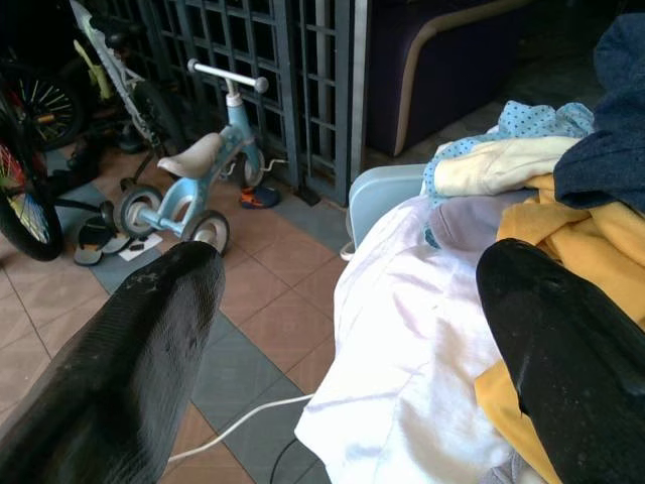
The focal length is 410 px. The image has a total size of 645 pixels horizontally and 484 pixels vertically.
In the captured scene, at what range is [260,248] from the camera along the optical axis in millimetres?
1250

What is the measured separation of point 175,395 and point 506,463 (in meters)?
0.184

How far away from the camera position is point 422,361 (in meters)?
0.232

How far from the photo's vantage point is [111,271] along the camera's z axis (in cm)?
120.7

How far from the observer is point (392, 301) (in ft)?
0.901

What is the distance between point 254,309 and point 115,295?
105.3 cm

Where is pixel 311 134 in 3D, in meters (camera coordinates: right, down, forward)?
(-0.049, -0.344, 1.320)

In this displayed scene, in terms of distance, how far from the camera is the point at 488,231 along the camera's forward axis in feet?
0.942

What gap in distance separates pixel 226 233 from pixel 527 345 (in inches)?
46.04

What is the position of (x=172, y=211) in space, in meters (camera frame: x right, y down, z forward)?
(-0.463, -0.092, 1.231)

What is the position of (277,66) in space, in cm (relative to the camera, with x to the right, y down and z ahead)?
(-14.8, -52.4, 122.2)

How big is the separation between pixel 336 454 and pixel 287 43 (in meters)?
1.135

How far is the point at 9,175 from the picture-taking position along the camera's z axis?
1148 millimetres

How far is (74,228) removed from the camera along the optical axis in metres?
1.328

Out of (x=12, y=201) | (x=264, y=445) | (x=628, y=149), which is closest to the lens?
(x=628, y=149)

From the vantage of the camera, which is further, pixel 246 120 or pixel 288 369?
pixel 246 120

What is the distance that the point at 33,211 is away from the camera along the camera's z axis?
1182mm

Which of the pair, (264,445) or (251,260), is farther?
(251,260)

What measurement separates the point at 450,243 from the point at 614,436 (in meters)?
0.231

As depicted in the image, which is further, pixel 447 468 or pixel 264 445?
pixel 264 445

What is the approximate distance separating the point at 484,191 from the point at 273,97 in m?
1.152

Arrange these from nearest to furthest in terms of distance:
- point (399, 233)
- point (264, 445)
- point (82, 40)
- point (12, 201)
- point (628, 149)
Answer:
point (628, 149) → point (399, 233) → point (264, 445) → point (12, 201) → point (82, 40)

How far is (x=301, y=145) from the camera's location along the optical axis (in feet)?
4.459
